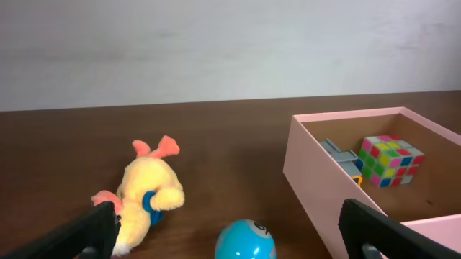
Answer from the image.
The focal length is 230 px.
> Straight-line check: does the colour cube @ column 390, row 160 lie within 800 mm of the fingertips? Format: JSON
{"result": true}
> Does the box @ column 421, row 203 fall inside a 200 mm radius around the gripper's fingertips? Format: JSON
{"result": false}
